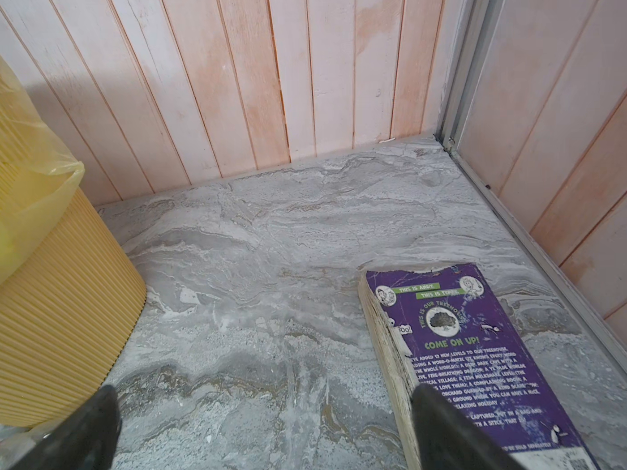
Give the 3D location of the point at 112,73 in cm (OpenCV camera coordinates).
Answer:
(-30.4, -23.0, 40.8)

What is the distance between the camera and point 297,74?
47.4 cm

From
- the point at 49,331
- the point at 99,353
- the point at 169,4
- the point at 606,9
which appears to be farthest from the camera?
the point at 169,4

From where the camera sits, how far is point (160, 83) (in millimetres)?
433

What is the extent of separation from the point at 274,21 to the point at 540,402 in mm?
494

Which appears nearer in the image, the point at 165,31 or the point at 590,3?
the point at 590,3

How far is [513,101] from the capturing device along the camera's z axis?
45.6cm

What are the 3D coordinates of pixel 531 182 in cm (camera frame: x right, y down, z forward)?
(28.5, -6.7, 45.8)

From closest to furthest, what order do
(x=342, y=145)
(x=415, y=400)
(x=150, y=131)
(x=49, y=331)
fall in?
(x=415, y=400)
(x=49, y=331)
(x=150, y=131)
(x=342, y=145)

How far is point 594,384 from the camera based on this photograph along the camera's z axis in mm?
313

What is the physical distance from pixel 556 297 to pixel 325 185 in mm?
302

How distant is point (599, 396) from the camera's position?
30.8 centimetres

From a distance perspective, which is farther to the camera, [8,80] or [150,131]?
[150,131]

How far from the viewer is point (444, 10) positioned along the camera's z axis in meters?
0.459

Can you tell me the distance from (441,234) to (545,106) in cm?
18.4

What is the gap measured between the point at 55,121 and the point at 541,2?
2.234 feet

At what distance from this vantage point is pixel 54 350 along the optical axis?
251 mm

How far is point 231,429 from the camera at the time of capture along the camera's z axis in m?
0.292

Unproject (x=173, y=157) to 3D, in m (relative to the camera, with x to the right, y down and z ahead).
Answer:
(-0.261, -0.134, 0.519)

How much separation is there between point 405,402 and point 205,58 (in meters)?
0.476

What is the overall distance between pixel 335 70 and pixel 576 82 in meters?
0.283

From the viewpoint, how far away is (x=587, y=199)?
0.390 meters

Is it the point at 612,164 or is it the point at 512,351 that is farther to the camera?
the point at 612,164
